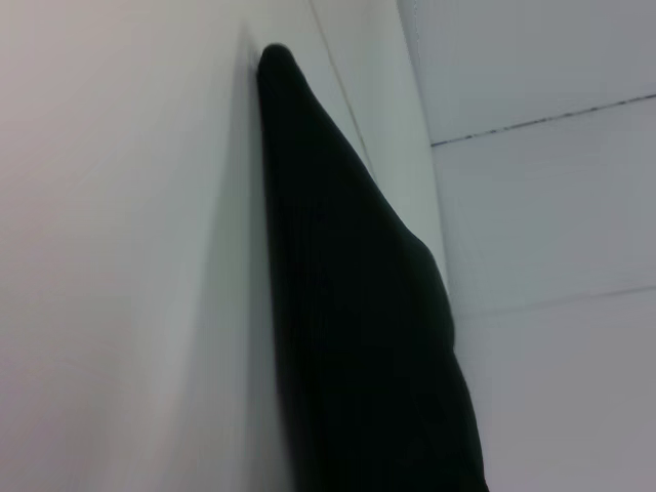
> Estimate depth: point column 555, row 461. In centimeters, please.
81.6 centimeters
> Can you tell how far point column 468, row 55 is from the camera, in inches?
40.5 inches
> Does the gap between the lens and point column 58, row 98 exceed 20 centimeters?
No
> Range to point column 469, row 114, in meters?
1.111 meters
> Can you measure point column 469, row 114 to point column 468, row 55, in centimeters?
11.6 centimeters
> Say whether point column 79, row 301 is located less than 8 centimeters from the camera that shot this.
No
